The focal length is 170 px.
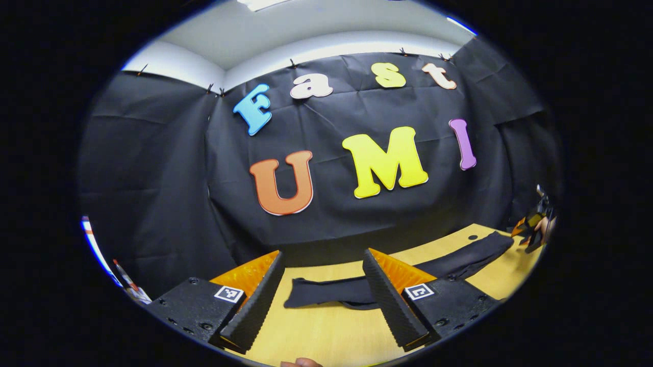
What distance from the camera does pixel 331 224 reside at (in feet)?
2.135

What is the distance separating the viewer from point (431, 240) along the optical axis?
0.623m

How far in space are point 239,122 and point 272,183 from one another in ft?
1.645

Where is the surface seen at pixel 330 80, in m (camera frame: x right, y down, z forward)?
(0.027, -0.617, 0.682)

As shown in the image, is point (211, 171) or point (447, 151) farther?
point (211, 171)

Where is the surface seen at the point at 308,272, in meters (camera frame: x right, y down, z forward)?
(-0.076, 0.465, 0.665)

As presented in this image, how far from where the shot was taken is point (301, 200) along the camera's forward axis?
27.00 inches

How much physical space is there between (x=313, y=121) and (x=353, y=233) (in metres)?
0.587

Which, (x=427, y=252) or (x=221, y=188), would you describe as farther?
(x=221, y=188)

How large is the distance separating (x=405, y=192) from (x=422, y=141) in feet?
0.882

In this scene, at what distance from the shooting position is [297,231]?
67.5 cm

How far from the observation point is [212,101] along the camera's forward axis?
81.1cm

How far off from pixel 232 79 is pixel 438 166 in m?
1.520

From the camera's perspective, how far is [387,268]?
0.335 feet

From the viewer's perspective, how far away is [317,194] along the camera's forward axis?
2.212 feet

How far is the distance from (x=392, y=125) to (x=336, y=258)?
710mm

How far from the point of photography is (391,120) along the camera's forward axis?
2.005 feet

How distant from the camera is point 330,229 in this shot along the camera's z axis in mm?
649

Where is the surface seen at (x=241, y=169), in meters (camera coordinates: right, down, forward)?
(-0.440, -0.095, 0.778)

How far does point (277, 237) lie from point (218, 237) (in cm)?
35.0
